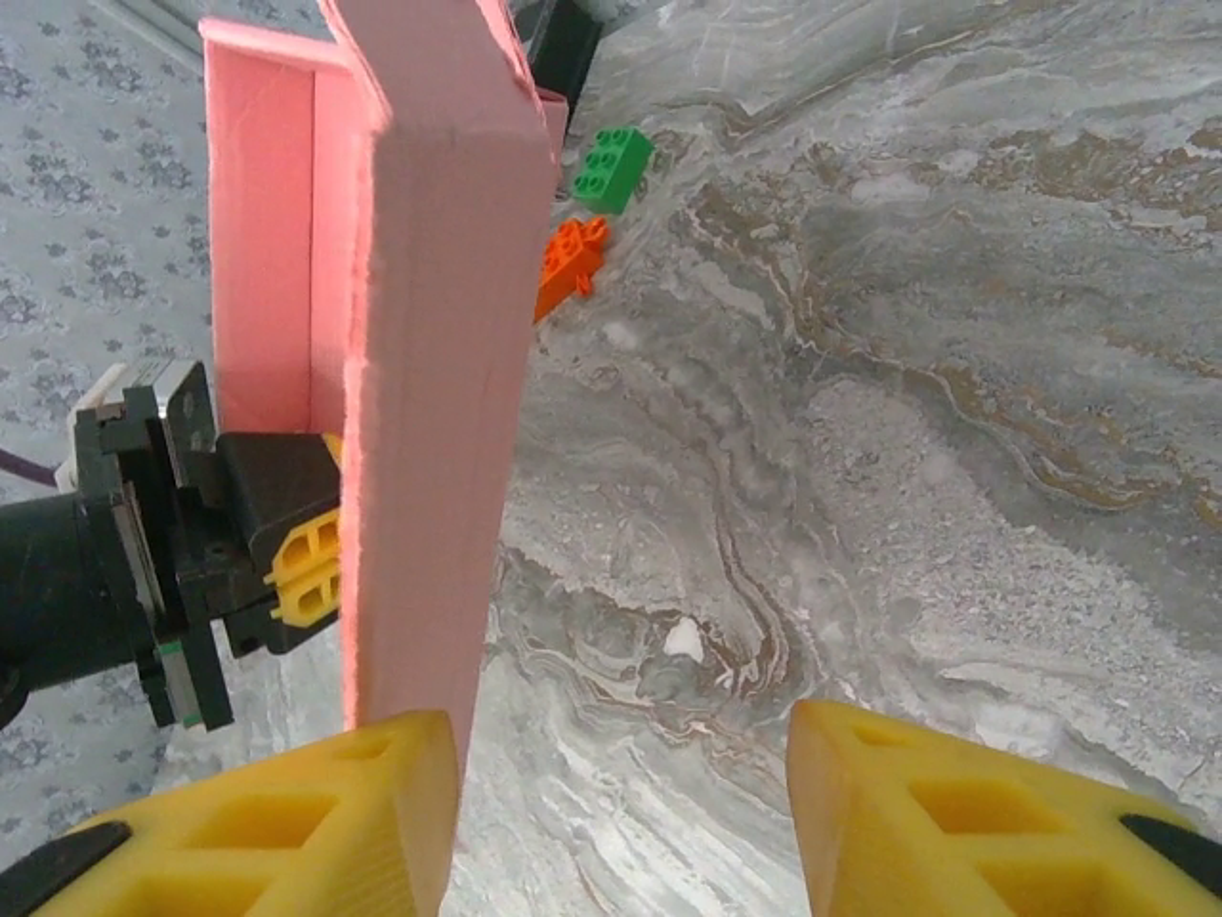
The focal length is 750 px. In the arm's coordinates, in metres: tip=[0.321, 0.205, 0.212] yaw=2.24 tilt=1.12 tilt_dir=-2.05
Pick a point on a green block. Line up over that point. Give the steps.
Green block: pixel (617, 161)
Going straight down, the gripper lands at: (1048, 814)
Gap right in the image ≈ -0.128 m
Gap up in the image ≈ 0.362 m
Image right, in the arm's axes = (cos(yaw), sin(yaw)) = (cos(2.24), sin(2.24)) = (-0.620, 0.784)
Image up, in the arm's axes = (-sin(yaw), cos(yaw)) = (-0.784, -0.620)
Move = gap right × image right + gap up × image up = -0.128 × (-0.620, 0.784) + 0.362 × (-0.784, -0.620) = (-0.204, -0.325) m
New position = tip + move = (0.321, 0.205) + (-0.204, -0.325) = (0.117, -0.120) m
Distance to move = √((-0.204)² + (-0.325)²) = 0.384 m
Lined up to begin with (within 0.02 m)? 0.384 ≥ 0.02, so no
